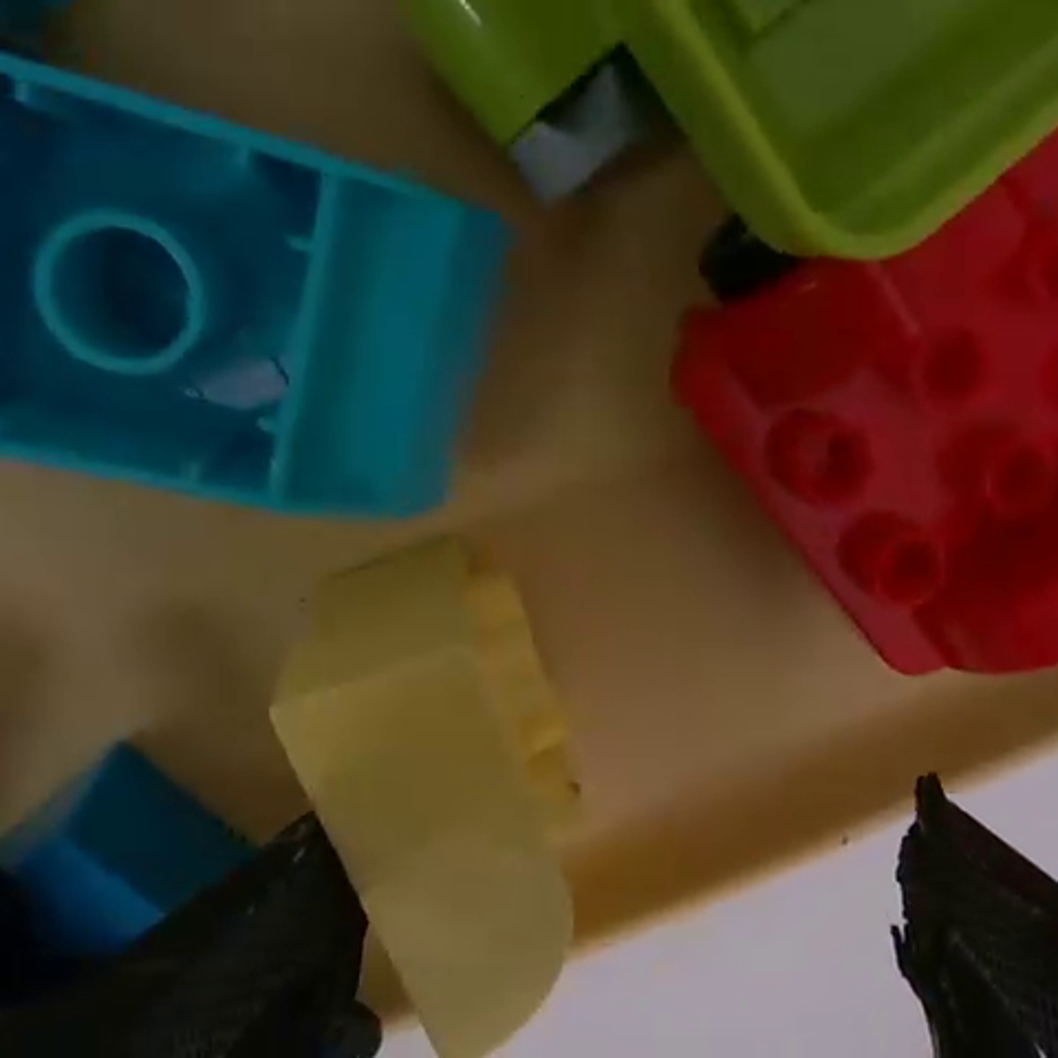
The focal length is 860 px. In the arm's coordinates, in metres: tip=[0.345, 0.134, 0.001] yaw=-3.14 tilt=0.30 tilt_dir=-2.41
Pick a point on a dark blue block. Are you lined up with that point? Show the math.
Dark blue block: at (124, 849)
Spot straight below the gripper: (587, 741)
Error right in the image ≈ -0.056 m
Error up in the image ≈ -0.001 m
Image right, in the arm's axes = (cos(yaw), sin(yaw)) = (cos(-3.14), sin(-3.14)) = (-1.000, -0.002)
Image up, in the arm's axes = (-sin(yaw), cos(yaw)) = (0.002, -1.000)
Move = error right * image right + error up * image up = -0.056 * (-1.000, -0.002) + (-0.001) * (0.002, -1.000) = (0.056, 0.001) m
New position = tip + move = (0.345, 0.134) + (0.056, 0.001) = (0.401, 0.135) m
Length of the move = sqrt(0.056^2 + 0.001^2) = 0.056 m
Lined up (within 0.02 m)? 0.056 >= 0.02, so no
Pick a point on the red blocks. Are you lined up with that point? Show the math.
Red blocks: at (847, 419)
Spot straight below the gripper: (587, 741)
Error right in the image ≈ 0.023 m
Error up in the image ≈ 0.047 m
Image right, in the arm's axes = (cos(yaw), sin(yaw)) = (cos(-3.14), sin(-3.14)) = (-1.000, -0.002)
Image up, in the arm's axes = (-sin(yaw), cos(yaw)) = (0.002, -1.000)
Move = error right * image right + error up * image up = 0.023 * (-1.000, -0.002) + 0.047 * (0.002, -1.000) = (-0.023, -0.047) m
New position = tip + move = (0.345, 0.134) + (-0.023, -0.047) = (0.322, 0.087) m
Length of the move = sqrt((-0.023)^2 + (-0.047)^2) = 0.052 m
Lined up (within 0.02 m)? 0.052 >= 0.02, so no
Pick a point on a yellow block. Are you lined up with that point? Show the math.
Yellow block: at (419, 759)
Spot straight below the gripper: (587, 741)
Error right in the image ≈ -0.022 m
Error up in the image ≈ 0.017 m, ignoring height (the point only appears below the landing spot because of the viewpoint)
Image right, in the arm's axes = (cos(yaw), sin(yaw)) = (cos(-3.14), sin(-3.14)) = (-1.000, -0.002)
Image up, in the arm's axes = (-sin(yaw), cos(yaw)) = (0.002, -1.000)
Move = error right * image right + error up * image up = -0.022 * (-1.000, -0.002) + 0.017 * (0.002, -1.000) = (0.022, -0.017) m
New position = tip + move = (0.345, 0.134) + (0.022, -0.017) = (0.367, 0.117) m
Length of the move = sqrt(0.022^2 + (-0.017)^2) = 0.028 m
Lined up (within 0.02 m)? 0.028 >= 0.02, so no
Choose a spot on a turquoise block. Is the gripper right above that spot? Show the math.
Turquoise block: at (378, 331)
Spot straight below the gripper: (587, 741)
Error right in the image ≈ -0.023 m
Error up in the image ≈ 0.056 m
Image right, in the arm's axes = (cos(yaw), sin(yaw)) = (cos(-3.14), sin(-3.14)) = (-1.000, -0.002)
Image up, in the arm's axes = (-sin(yaw), cos(yaw)) = (0.002, -1.000)
Move = error right * image right + error up * image up = -0.023 * (-1.000, -0.002) + 0.056 * (0.002, -1.000) = (0.023, -0.056) m
New position = tip + move = (0.345, 0.134) + (0.023, -0.056) = (0.368, 0.078) m
Length of the move = sqrt(0.023^2 + (-0.056)^2) = 0.061 m
Lined up (within 0.02 m)? 0.061 >= 0.02, so no
